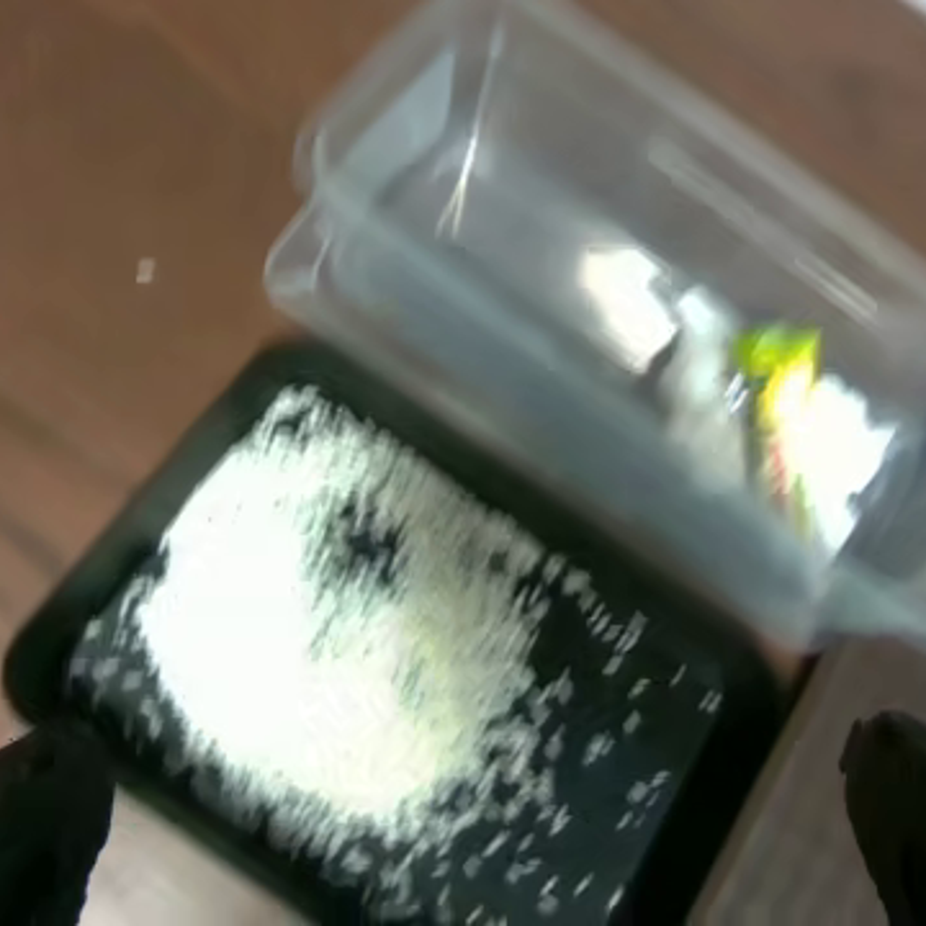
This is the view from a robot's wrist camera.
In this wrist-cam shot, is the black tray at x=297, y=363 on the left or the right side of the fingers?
left

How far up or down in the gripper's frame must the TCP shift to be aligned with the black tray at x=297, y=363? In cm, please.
5.8 cm down

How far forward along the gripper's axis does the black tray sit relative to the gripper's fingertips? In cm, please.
about 30.2 cm

